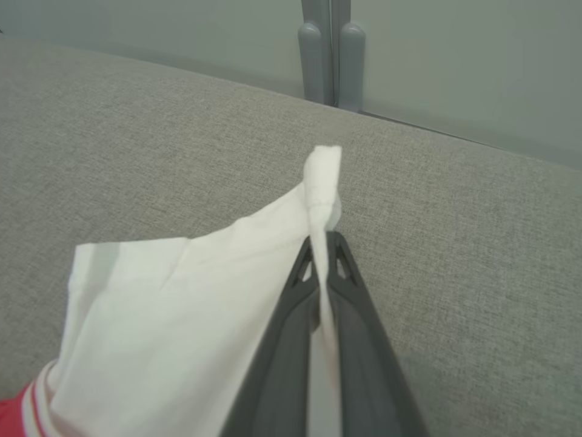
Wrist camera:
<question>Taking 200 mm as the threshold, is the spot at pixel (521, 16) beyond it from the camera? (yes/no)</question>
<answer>yes</answer>
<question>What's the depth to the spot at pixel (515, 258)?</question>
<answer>142 mm</answer>
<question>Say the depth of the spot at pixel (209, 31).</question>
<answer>539 mm</answer>
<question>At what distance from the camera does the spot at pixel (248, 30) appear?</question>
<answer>500 mm</answer>
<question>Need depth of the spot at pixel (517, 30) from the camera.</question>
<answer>332 mm</answer>
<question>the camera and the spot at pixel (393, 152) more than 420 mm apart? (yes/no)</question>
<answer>no</answer>
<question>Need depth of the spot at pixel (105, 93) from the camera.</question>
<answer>236 mm</answer>
